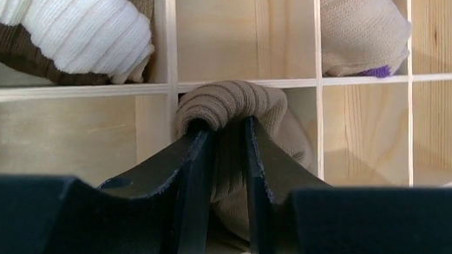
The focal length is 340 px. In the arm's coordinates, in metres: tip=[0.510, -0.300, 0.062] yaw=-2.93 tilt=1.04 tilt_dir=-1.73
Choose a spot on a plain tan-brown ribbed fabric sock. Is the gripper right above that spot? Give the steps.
Plain tan-brown ribbed fabric sock: pixel (221, 103)
Going straight down, the gripper lands at: (229, 122)
Error right in the picture ~ -0.012 m
Error up in the picture ~ 0.009 m
Picture right, in the arm's axes = (cos(yaw), sin(yaw)) = (cos(-2.93), sin(-2.93)) = (-0.978, -0.210)
Picture up, in the arm's axes = (-sin(yaw), cos(yaw)) = (0.210, -0.978)
Move = error right * picture right + error up * picture up = -0.012 * (-0.978, -0.210) + 0.009 * (0.210, -0.978) = (0.014, -0.006) m
Target = tip + move = (0.510, -0.300) + (0.014, -0.006) = (0.524, -0.306) m
Distance to move = sqrt(0.014**2 + (-0.006)**2) = 0.015 m
Lined up (within 0.02 m)? 0.015 < 0.02, so yes
